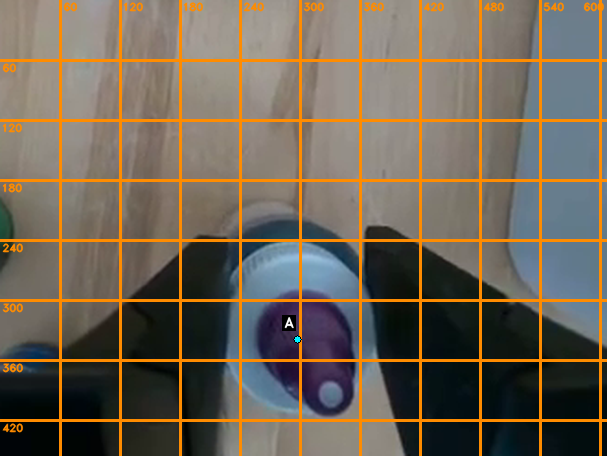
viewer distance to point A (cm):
9
